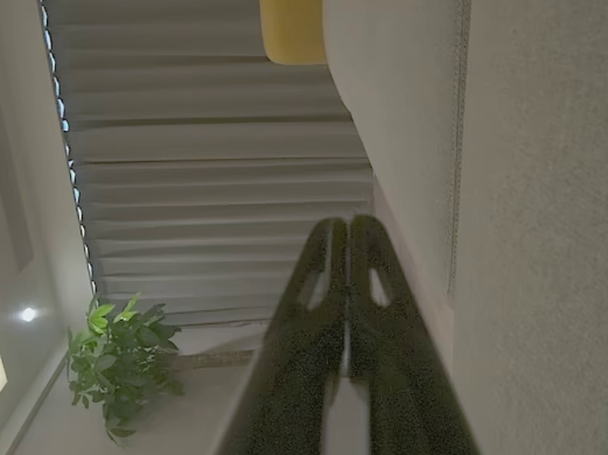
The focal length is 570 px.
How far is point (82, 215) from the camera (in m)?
4.002
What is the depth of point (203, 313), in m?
4.349
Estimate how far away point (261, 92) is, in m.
3.836
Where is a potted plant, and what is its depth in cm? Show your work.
Location: (125, 350)
Endpoints: (119, 312), (129, 435)
Apparent size = sqrt((129 - 119)^2 + (435 - 312)^2) = 123 px
Physical size ≈ 72.2 cm
Distance = focal length * physical size / apparent size = 570 * 72.2 / 123 = 334.6 cm
